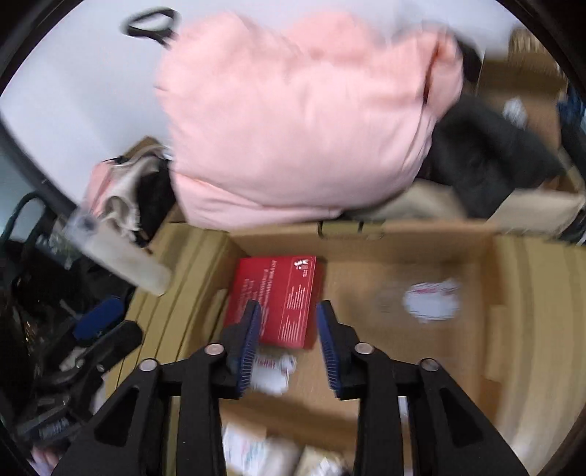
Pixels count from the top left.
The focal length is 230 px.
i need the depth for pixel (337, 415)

It's roughly 18.0 centimetres from the lens.

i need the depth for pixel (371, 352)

It's roughly 7.2 centimetres from the lens.

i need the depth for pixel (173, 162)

It's roughly 29.9 centimetres from the lens.

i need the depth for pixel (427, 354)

It's roughly 17.6 centimetres from the lens.

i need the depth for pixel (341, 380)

It's roughly 6.4 centimetres from the lens.

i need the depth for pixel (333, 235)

It's roughly 23.0 centimetres from the lens.

